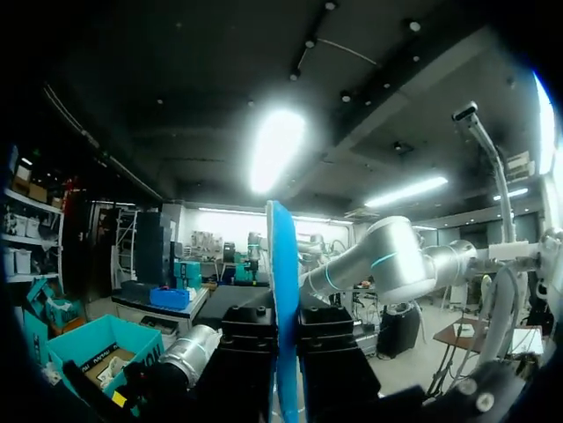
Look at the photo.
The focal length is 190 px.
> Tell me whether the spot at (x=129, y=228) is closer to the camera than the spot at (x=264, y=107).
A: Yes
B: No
B: No
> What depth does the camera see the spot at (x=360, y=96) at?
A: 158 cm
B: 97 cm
A: 158 cm
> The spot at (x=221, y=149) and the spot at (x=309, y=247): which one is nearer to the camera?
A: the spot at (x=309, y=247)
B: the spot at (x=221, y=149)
A: the spot at (x=309, y=247)
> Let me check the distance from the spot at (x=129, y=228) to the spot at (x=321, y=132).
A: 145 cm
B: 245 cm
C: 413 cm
C: 413 cm
